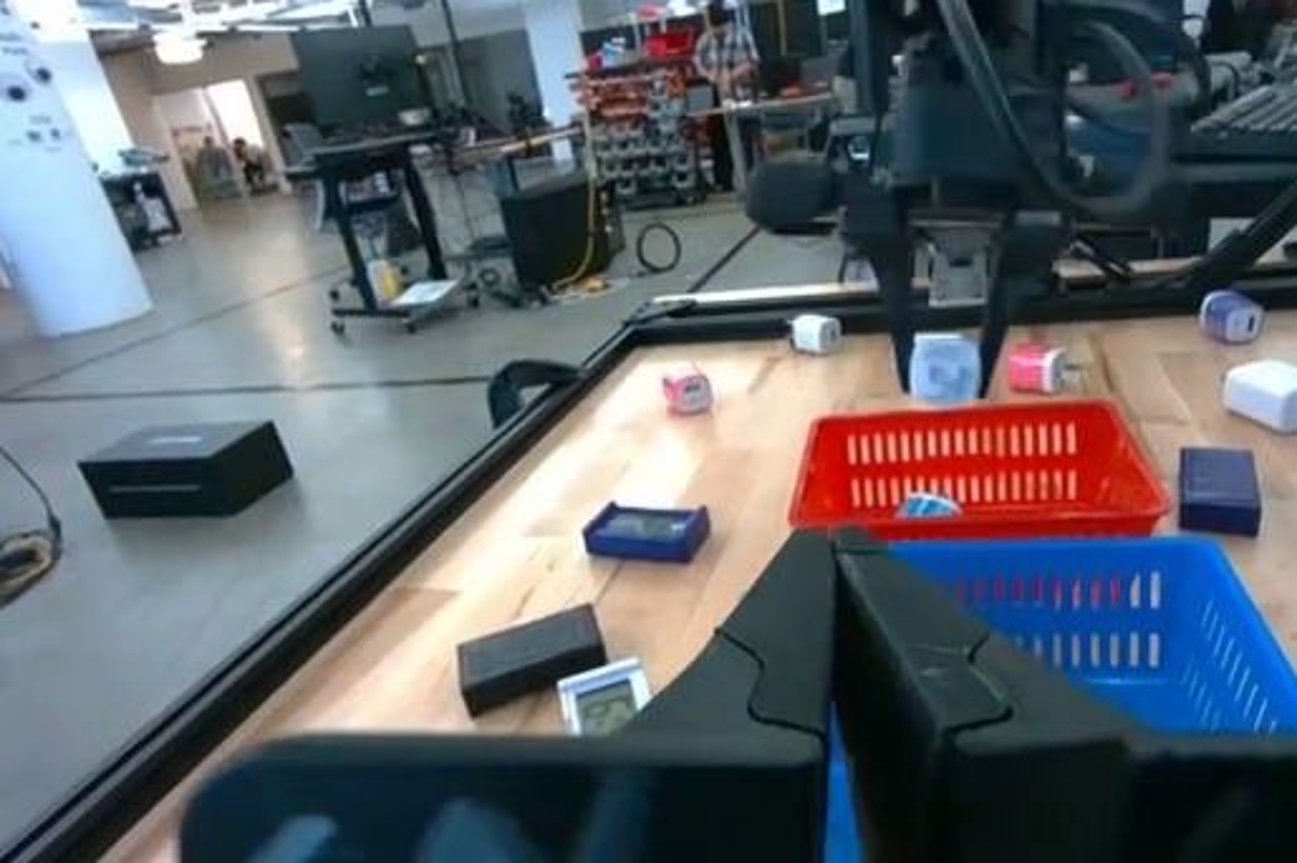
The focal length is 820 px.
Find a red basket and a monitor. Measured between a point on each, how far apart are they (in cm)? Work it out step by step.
Red basket: pixel (1040, 468), depth ~ 42.9 cm
Monitor: pixel (357, 59), depth ~ 345.0 cm
Offset in the image plane ~ 240.7 cm
Depth offset = 345.0 - 42.9 = 302.1 cm
Straight-line distance = sqrt(offset in the image plane**2 + depth offset**2) = sqrt(240.7**2 + 302.1**2) = 386.3 cm
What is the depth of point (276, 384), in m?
3.57
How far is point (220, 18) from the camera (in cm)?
465.4
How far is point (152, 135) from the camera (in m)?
4.85
